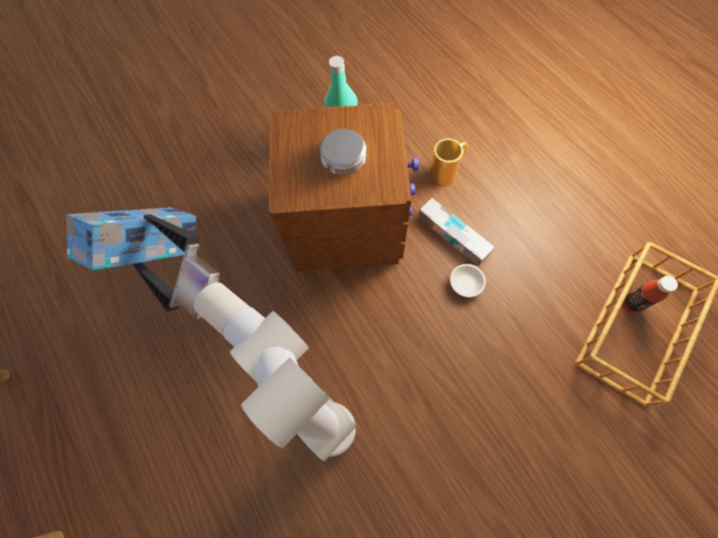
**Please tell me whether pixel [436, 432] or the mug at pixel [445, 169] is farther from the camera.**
My answer is the mug at pixel [445, 169].

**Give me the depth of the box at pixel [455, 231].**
Roughly 105.6 cm.

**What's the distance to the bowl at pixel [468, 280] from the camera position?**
Estimated at 104.6 cm.

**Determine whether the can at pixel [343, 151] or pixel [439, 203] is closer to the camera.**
The can at pixel [343, 151] is nearer the lens.

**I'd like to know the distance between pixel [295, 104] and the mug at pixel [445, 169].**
Close to 49.2 cm.

